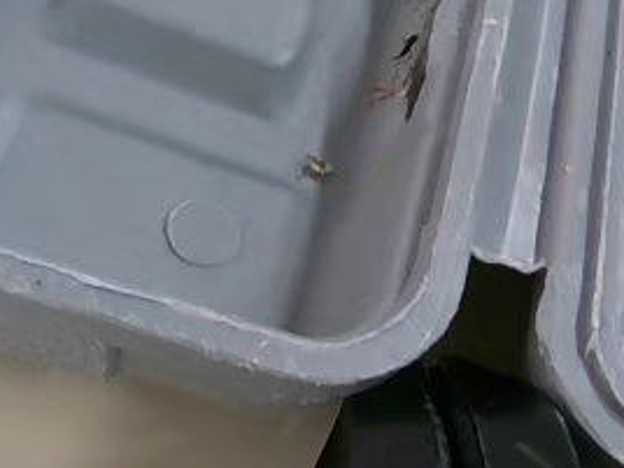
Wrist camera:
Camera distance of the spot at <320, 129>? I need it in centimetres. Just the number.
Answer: 11.4
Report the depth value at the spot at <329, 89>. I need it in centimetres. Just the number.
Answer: 11.8
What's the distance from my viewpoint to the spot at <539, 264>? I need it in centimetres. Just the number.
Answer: 7.8
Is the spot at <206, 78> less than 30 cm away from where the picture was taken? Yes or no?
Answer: Yes
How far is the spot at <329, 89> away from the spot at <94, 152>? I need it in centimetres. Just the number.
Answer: 3.1
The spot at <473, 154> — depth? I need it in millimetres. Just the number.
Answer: 81
